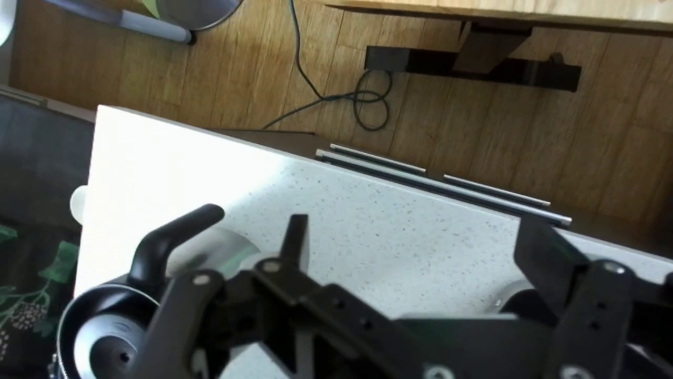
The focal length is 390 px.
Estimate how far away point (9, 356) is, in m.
0.78
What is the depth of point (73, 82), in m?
1.56
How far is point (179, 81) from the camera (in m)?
1.47
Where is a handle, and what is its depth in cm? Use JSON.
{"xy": [173, 240], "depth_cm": 33.5}
